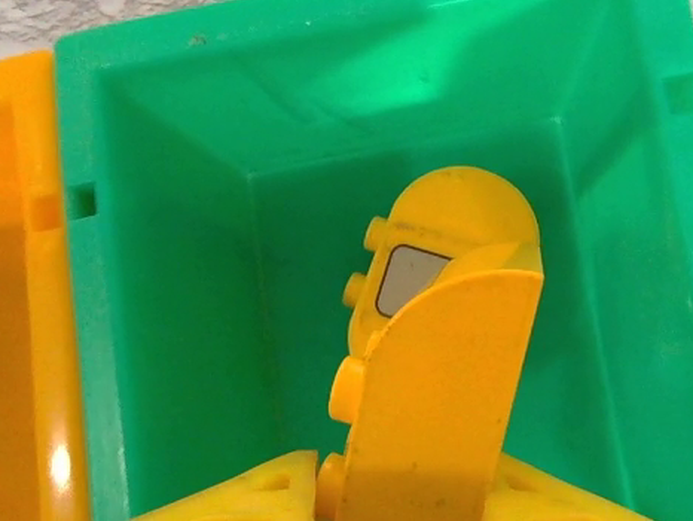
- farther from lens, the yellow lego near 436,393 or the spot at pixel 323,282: The spot at pixel 323,282.
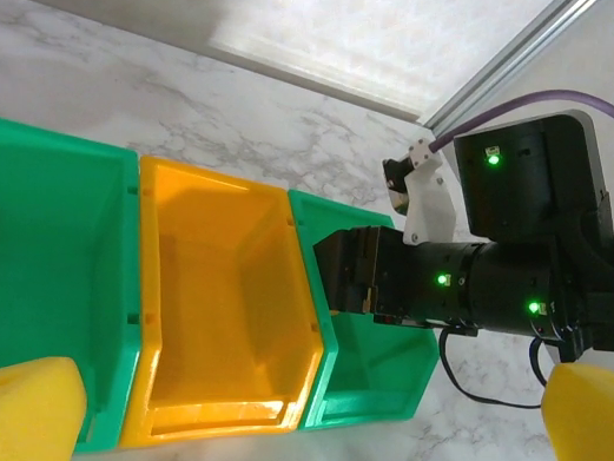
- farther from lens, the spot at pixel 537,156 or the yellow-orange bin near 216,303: The yellow-orange bin near 216,303.
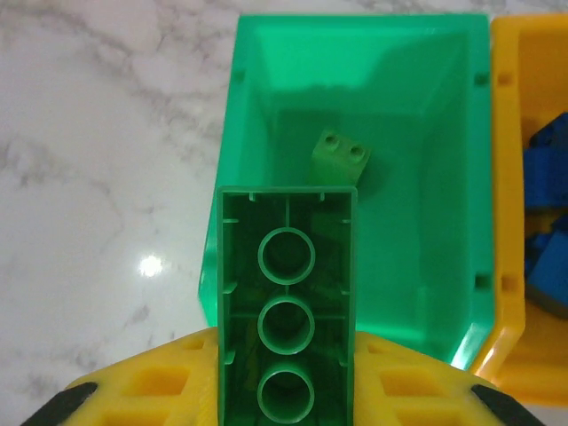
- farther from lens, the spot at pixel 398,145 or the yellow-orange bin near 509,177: The spot at pixel 398,145.
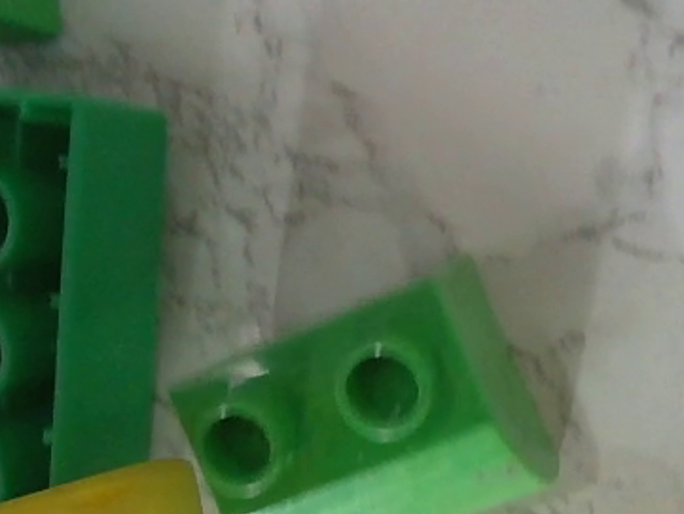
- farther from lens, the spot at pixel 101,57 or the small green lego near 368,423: The spot at pixel 101,57.
